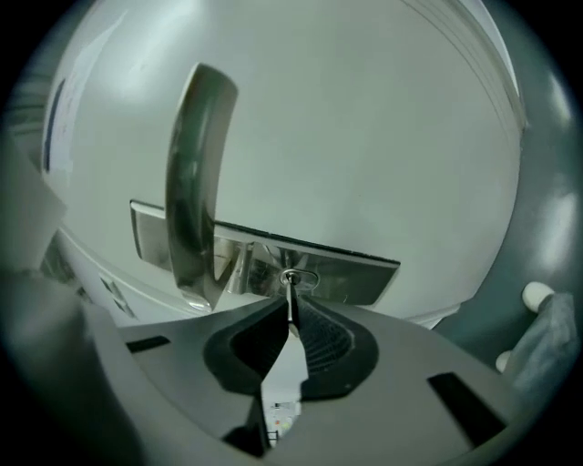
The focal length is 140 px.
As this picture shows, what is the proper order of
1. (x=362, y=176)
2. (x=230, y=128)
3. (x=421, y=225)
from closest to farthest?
(x=230, y=128), (x=362, y=176), (x=421, y=225)

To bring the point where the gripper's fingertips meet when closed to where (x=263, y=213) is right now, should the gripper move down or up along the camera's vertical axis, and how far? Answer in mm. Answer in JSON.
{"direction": "up", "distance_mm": 68}

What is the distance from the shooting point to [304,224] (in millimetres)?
126

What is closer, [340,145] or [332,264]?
[340,145]

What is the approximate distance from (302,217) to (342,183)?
0.047 meters

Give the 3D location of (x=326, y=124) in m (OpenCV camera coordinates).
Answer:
(0.027, -0.086, 0.094)

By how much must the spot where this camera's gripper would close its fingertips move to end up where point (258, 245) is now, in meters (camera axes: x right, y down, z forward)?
(-0.027, -0.039, 0.027)

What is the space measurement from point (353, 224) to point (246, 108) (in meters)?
0.139

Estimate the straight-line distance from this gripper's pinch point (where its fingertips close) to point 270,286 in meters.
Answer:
0.042

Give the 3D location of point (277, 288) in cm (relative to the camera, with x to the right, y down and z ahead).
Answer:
(-1.7, 6.3, 14.5)

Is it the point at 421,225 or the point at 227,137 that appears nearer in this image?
the point at 227,137

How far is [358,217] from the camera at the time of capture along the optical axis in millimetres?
127

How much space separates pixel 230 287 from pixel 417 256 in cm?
24.9

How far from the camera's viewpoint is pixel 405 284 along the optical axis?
0.581 feet

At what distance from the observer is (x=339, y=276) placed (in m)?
0.146

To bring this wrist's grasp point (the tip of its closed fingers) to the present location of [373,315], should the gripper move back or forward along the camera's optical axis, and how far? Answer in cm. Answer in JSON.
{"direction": "back", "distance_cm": 4.1}

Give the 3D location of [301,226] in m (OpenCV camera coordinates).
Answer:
(0.008, -0.004, 0.126)

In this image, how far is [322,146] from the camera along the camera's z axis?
101mm

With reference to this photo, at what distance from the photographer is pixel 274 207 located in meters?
0.118

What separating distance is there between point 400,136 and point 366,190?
0.065 m

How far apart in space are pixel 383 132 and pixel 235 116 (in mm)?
127

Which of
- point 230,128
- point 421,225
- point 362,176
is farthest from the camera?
point 421,225

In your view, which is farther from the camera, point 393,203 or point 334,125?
point 393,203

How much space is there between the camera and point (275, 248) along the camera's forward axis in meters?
0.134

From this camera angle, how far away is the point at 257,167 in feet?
0.343

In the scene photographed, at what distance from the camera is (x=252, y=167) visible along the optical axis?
104 mm

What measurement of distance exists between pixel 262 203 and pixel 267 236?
0.031 metres
